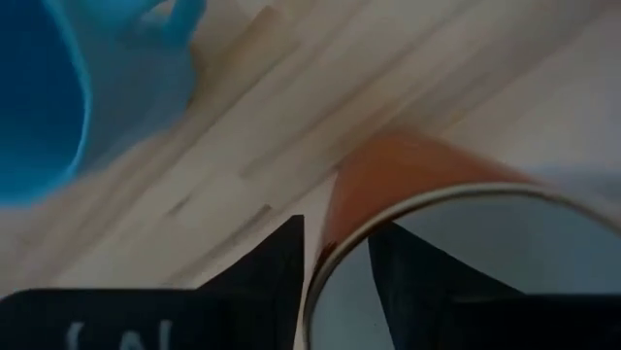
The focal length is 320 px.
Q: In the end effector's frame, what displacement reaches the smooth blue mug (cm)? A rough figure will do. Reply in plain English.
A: The hand-frame displacement from the fingertips to the smooth blue mug is 8 centimetres to the left, 5 centimetres up and 0 centimetres forward.
